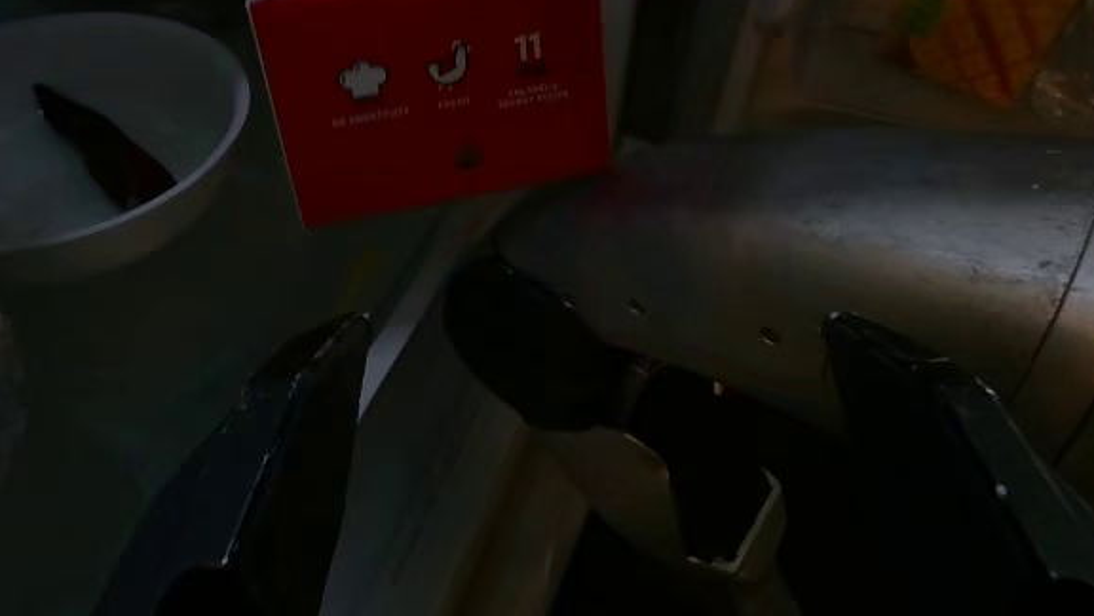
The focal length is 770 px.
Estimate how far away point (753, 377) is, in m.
0.236
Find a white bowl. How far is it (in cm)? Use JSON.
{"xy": [19, 198], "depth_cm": 34.0}
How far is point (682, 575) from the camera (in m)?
0.379
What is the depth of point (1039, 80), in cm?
38.0
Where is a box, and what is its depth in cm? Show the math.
Location: (433, 80)
Edge pixels: (266, 78), (599, 13)
Apparent size = √((599 - 266)² + (78 - 13)²) = 339 px
Real size ≈ 9.5 cm
Distance from the camera = focal length · real size / apparent size = 770 · 9.5 / 339 = 21.6 cm
